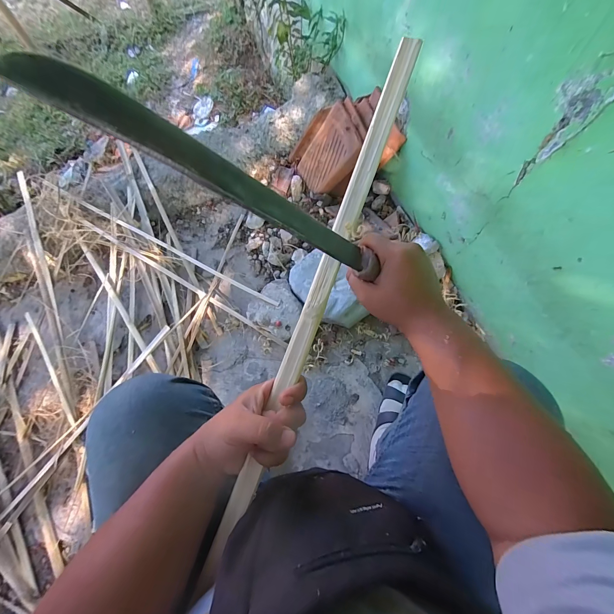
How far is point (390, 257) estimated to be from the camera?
326mm

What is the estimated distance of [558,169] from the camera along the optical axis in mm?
482

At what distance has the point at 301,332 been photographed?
33.0cm

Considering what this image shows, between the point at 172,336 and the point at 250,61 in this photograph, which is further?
the point at 250,61

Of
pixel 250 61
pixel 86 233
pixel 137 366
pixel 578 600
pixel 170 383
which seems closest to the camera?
pixel 578 600

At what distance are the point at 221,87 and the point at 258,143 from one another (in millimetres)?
1002

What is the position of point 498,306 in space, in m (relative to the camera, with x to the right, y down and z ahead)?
(0.440, -0.002, 0.714)

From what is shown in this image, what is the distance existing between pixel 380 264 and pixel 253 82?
2.008 m

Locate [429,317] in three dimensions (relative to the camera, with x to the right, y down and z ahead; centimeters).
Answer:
(12.6, 1.1, 32.0)

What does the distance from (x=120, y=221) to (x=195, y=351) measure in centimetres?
47.6

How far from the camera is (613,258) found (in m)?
0.452

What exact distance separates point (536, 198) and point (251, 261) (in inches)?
28.28

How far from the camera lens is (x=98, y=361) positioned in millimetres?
861

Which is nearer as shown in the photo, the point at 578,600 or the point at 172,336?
the point at 578,600

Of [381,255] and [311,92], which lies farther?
[311,92]

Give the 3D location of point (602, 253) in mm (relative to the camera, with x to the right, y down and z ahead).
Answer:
(441, -79, 464)

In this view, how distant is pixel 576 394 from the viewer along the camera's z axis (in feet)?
1.938

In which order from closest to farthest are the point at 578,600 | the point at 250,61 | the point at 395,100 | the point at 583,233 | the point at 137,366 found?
the point at 578,600 < the point at 395,100 < the point at 583,233 < the point at 137,366 < the point at 250,61

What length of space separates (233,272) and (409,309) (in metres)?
0.733

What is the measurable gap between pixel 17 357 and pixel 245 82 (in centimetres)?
179.8

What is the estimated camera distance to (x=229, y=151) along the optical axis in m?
1.061

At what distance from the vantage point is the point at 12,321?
935mm

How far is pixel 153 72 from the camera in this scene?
200.1 centimetres
